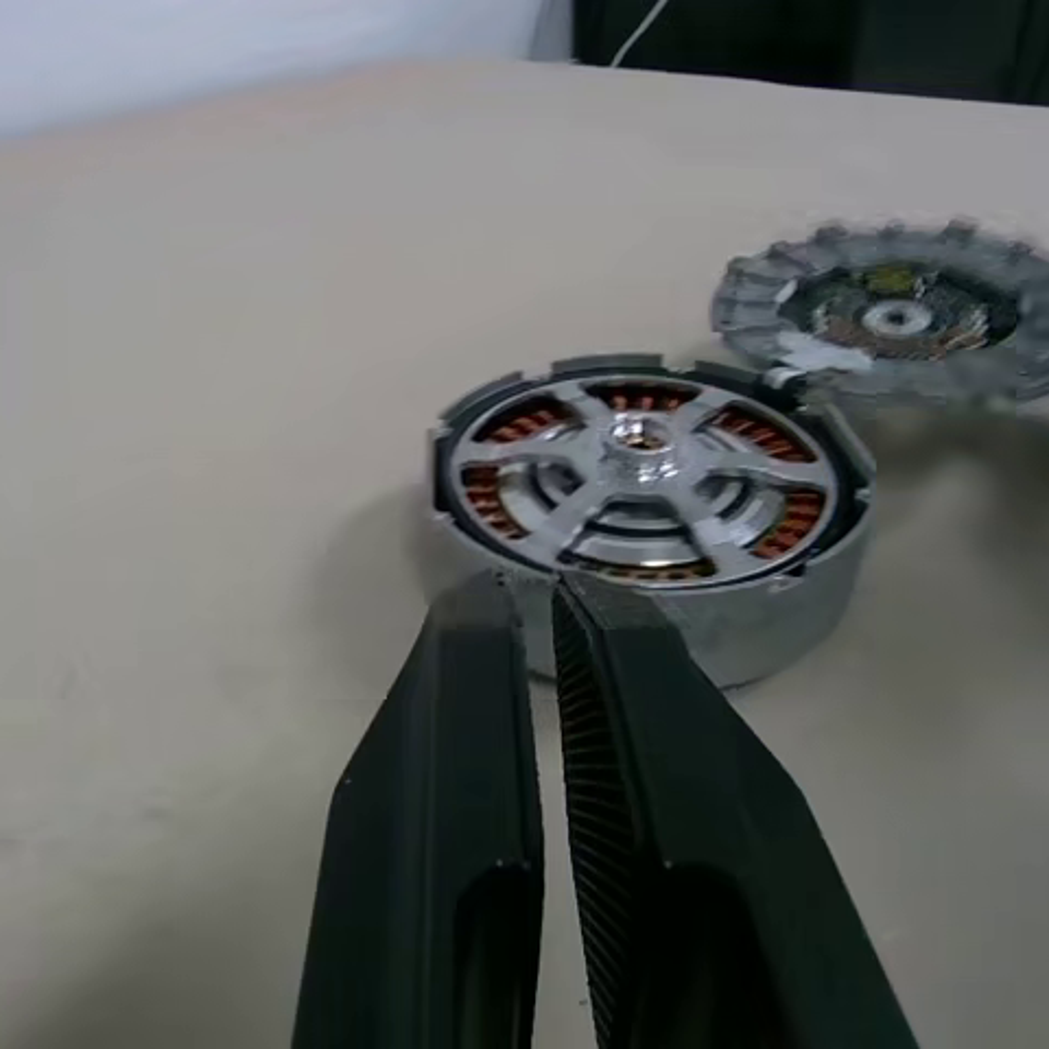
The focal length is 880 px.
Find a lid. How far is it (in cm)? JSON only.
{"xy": [890, 315], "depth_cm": 22.1}
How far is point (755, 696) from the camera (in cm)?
17.4
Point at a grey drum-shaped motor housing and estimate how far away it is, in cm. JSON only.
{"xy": [711, 492], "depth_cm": 18.0}
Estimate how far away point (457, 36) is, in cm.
83.2
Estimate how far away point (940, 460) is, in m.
0.242
